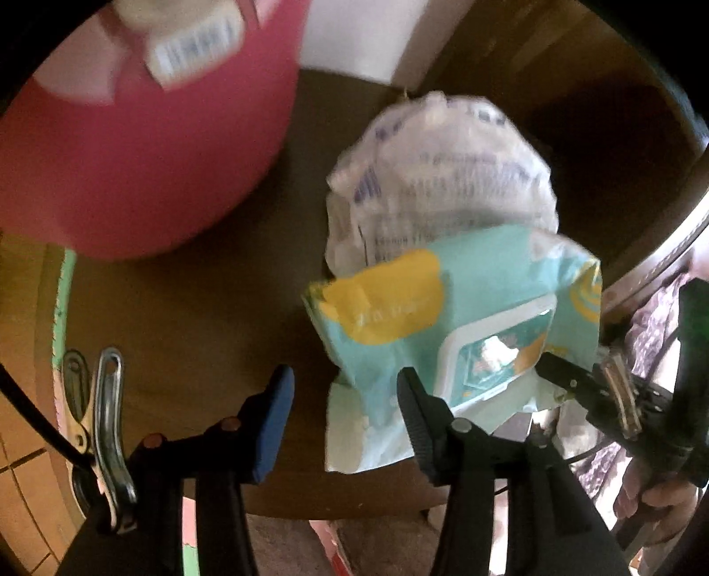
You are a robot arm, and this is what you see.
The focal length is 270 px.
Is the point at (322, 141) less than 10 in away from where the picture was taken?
yep
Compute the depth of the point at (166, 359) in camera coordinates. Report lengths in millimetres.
140 mm
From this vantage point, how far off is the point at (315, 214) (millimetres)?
171 mm
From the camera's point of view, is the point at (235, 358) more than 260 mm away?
nope
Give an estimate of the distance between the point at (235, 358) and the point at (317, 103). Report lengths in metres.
0.204 m
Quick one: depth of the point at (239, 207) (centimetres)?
16.0 cm
